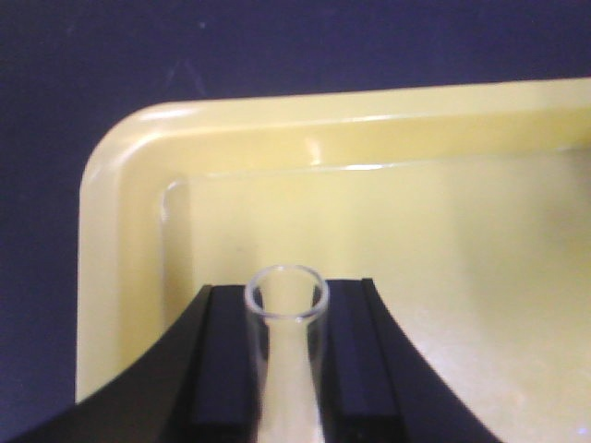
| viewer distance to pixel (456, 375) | 7.9in |
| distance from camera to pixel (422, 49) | 9.8in |
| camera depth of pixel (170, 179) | 8.2in |
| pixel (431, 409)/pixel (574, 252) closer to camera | pixel (431, 409) |
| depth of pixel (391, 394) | 2.8in |
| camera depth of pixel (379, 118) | 7.8in |
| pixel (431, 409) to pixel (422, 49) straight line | 8.7in |
